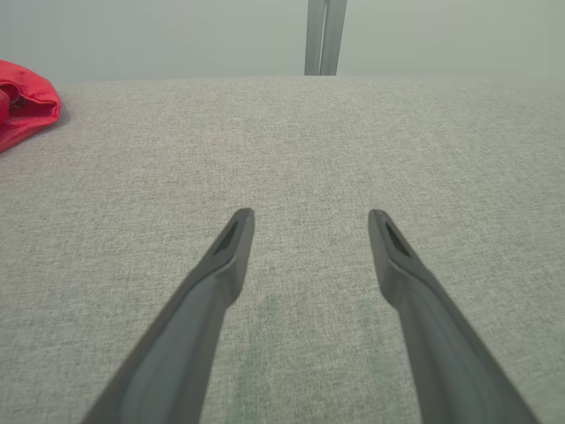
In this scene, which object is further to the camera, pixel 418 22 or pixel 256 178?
pixel 418 22

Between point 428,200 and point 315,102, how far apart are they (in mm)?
152

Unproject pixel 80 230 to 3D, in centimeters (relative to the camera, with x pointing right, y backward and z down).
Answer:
(-11.5, -16.9, 1.0)

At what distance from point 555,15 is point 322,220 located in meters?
0.859

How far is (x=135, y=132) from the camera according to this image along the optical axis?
0.236 metres

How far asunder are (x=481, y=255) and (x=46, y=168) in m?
0.289

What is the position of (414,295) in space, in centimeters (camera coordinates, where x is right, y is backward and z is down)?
(3.3, -7.0, 2.1)

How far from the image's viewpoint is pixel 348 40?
1.931 ft

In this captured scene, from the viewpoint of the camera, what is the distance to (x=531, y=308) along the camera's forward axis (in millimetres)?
140

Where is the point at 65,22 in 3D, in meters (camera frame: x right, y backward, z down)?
(-0.391, -0.510, -0.340)

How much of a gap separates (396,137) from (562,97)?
0.287 meters

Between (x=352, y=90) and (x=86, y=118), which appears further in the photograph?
(x=352, y=90)

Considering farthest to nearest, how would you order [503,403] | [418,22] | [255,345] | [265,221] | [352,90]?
1. [418,22]
2. [352,90]
3. [265,221]
4. [255,345]
5. [503,403]

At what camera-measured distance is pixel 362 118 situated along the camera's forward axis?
25.7cm

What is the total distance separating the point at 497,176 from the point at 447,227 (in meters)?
0.076

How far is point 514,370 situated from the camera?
0.123 meters

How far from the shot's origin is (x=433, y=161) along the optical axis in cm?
21.4

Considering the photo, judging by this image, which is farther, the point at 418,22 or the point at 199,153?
the point at 418,22

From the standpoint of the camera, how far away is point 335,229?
17.0 cm

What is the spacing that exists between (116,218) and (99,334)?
6.7 cm

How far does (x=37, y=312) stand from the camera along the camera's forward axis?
0.456 ft

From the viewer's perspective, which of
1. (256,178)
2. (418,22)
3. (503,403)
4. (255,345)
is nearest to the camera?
(503,403)

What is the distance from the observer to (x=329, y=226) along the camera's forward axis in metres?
0.171
